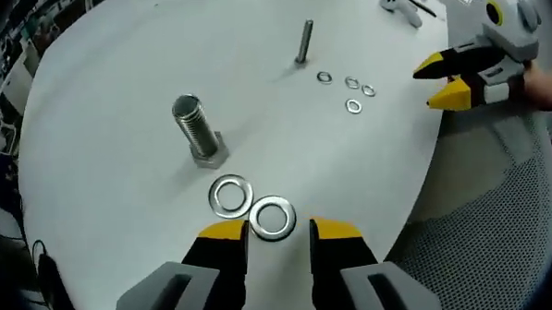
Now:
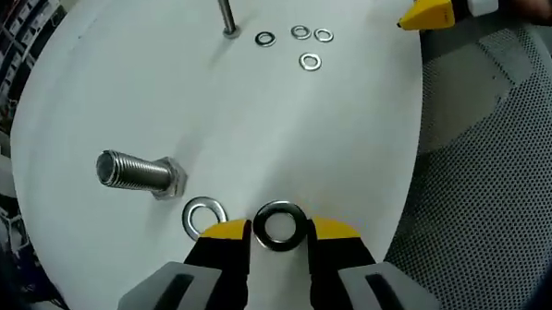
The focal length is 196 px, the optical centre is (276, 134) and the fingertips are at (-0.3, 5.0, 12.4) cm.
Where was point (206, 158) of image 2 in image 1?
[248, 148]
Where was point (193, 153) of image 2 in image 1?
[241, 140]
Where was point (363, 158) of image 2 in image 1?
[373, 192]
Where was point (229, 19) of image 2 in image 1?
[303, 52]
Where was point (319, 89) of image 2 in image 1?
[355, 130]
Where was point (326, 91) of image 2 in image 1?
[360, 132]
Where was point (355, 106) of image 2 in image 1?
[378, 150]
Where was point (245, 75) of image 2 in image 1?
[302, 98]
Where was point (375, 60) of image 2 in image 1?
[402, 121]
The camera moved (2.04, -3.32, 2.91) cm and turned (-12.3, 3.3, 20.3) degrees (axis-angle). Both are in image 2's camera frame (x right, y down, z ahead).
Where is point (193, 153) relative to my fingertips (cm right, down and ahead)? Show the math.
Same point in image 1: (241, 140)
Lens distortion: small
Without the rotation = (241, 140) rotated by (12.3, -3.3, -20.3) degrees = (226, 112)
Disparity in y = 112 − 153 = -41 px
Pixels from centre = 112 − 134 = -22 px
Depth = (focal length × move down − pixels from centre × move ahead) ÷ disparity = (196 × (-3.32) − (-22) × 2.91) ÷ (-41) = (-650.72 − (-64.02)) ÷ (-41) = -586.7 ÷ (-41) = 14.3 cm
Right of the camera ≈ -6.4 cm
Down from the camera ≈ 1.5 cm
From the fingertips = (right, down, depth) − fingertips = (-6.4, 1.5, 14.3) − (-0.3, 5.0, 12.4) = (-6.1, -3.5, 1.9) cm
Would the fingertips close on that exact spot? no
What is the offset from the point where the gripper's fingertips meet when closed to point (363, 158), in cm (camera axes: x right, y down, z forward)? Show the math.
Same point in image 1: (373, 192)
Lens distortion: large, but it mostly cancels out here
Without the rotation = (373, 192) rotated by (12.3, -3.3, -20.3) degrees = (364, 115)
Disparity in y = 115 − 158 = -43 px
Pixels from centre = 115 − 134 = -19 px
Depth = (focal length × move down − pixels from centre × move ahead) ÷ disparity = (196 × (-3.32) − (-19) × 2.91) ÷ (-43) = (-650.72 − (-55.29)) ÷ (-43) = -595.43 ÷ (-43) = 13.8 cm
Right of the camera ≈ 6.7 cm
Down from the camera ≈ 1.9 cm
From the fingertips = (right, down, depth) − fingertips = (6.7, 1.9, 13.8) − (-0.3, 5.0, 12.4) = (7.0, -3.1, 1.4) cm
Would the fingertips close on that exact spot? no
